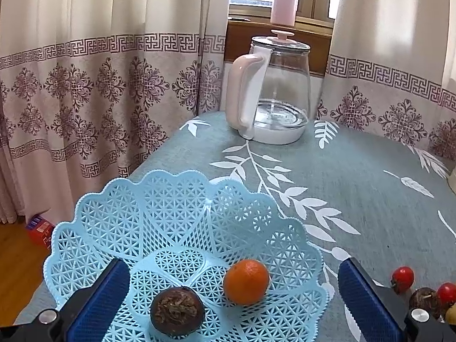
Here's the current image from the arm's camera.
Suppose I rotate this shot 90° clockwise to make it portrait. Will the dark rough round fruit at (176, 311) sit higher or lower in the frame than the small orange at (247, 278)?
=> Higher.
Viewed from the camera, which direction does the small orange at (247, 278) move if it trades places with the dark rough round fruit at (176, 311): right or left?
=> Left.
